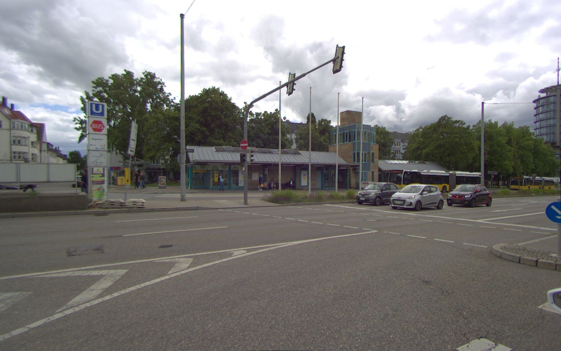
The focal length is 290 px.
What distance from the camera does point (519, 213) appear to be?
14338 mm

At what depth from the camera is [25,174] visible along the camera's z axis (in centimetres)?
1279

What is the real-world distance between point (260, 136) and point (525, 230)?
146 ft

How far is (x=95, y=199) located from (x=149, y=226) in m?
7.43

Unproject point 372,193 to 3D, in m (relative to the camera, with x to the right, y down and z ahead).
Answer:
(6.07, 1.03, 19.33)

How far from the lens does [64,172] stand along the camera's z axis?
13628 mm

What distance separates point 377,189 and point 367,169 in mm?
22130

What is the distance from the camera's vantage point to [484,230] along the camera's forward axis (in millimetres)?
8869

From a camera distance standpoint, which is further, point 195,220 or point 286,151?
point 286,151

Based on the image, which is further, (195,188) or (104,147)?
(195,188)

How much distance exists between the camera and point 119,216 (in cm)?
1062

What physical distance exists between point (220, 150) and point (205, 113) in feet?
55.9

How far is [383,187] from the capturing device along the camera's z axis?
19.7m

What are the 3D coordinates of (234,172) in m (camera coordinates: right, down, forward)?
(-5.23, -0.51, 31.49)

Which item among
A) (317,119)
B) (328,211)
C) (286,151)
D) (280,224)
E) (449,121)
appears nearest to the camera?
(280,224)

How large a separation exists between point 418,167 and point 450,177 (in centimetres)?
673

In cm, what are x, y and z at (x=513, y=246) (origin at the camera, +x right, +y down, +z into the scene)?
(468, 133, 583)

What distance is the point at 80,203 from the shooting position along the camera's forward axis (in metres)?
12.3

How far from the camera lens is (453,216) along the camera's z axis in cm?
1233

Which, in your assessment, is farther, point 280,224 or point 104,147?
point 104,147

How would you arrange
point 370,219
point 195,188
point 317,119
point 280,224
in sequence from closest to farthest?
1. point 280,224
2. point 370,219
3. point 195,188
4. point 317,119

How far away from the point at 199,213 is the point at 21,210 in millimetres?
6697

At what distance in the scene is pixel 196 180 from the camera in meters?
30.9
